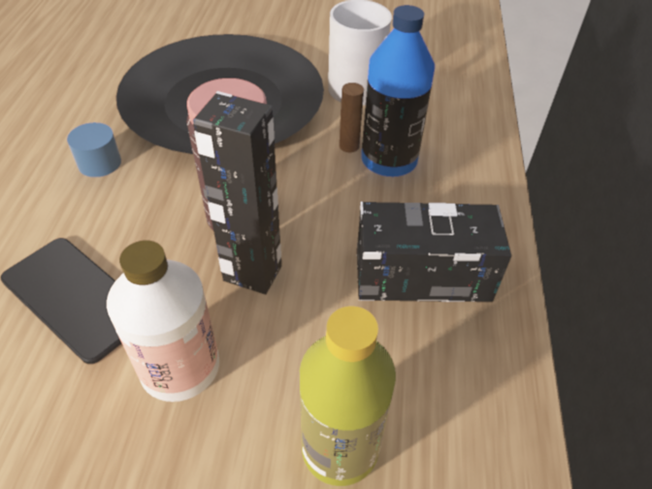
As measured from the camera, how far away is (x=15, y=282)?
565mm

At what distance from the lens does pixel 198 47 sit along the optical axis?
81.9cm

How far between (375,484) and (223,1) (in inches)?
30.52

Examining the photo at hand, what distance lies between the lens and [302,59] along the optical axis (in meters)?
0.80

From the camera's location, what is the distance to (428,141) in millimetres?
727

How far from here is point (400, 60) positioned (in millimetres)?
579

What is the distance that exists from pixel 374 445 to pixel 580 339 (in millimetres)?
834

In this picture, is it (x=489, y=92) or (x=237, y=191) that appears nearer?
(x=237, y=191)

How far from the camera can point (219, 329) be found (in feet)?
1.79

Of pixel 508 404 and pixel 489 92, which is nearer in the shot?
pixel 508 404

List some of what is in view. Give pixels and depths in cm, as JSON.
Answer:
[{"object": "mug", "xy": [354, 42], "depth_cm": 70.1}, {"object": "bottle", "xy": [163, 323], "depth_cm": 41.9}, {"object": "plate", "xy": [209, 59], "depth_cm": 81.5}]

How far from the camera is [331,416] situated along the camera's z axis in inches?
14.27

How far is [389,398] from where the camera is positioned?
37.0 cm

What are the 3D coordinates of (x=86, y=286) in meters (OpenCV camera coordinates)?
(-0.226, 0.040, 0.563)

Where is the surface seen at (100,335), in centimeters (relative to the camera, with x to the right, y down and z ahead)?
(-20.0, 8.1, 52.9)

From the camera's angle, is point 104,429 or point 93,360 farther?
point 93,360

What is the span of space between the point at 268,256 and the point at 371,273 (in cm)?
9.6

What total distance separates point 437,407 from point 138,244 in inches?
10.94
